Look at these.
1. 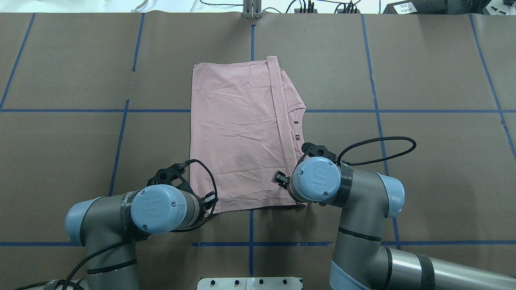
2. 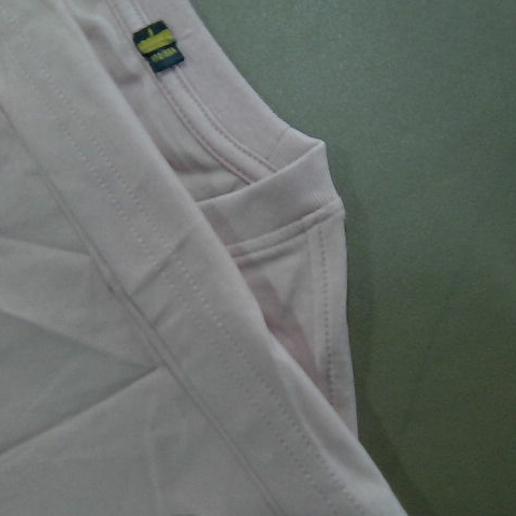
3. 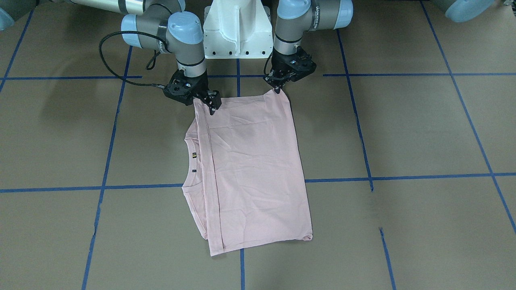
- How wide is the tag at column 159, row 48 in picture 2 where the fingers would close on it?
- The tag at column 159, row 48 in picture 2 is approximately 1.2 centimetres in width.
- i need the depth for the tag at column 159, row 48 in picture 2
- The tag at column 159, row 48 in picture 2 appears at a camera distance of 16.5 centimetres.
